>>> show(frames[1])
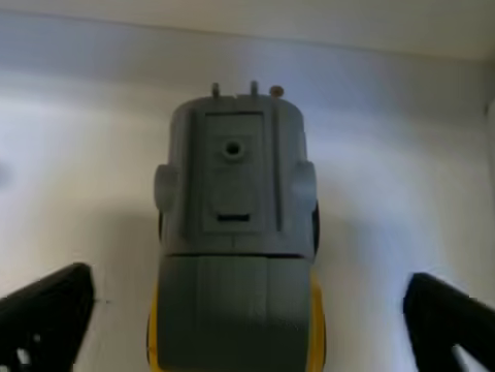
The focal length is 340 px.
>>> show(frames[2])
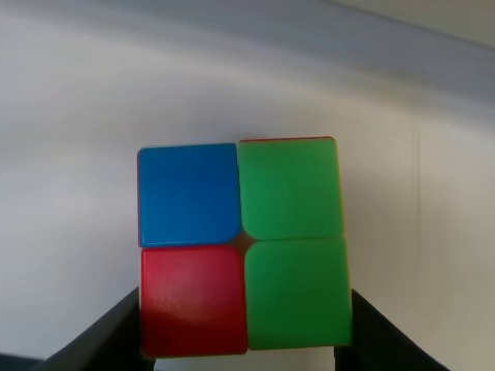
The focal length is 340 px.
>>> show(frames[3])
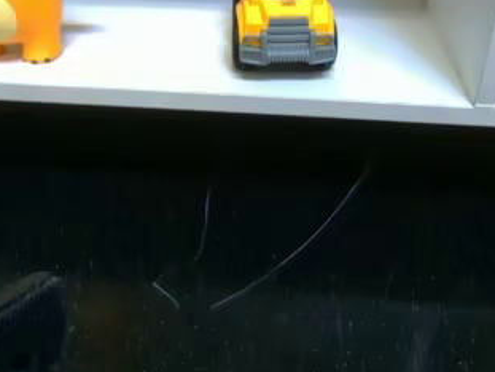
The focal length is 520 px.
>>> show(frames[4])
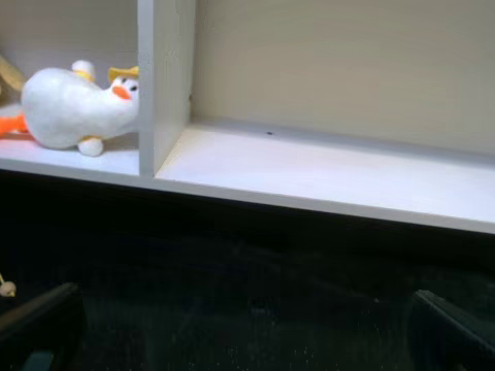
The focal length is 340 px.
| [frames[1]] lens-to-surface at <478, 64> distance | 18.3 cm. |
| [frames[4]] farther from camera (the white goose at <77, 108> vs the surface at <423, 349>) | The white goose at <77, 108>. |
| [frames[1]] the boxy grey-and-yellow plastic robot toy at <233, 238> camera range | 8.7 cm. |
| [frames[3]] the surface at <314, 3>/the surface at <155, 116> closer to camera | The surface at <314, 3>. |
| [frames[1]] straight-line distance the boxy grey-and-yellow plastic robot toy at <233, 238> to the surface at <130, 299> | 8.5 cm. |
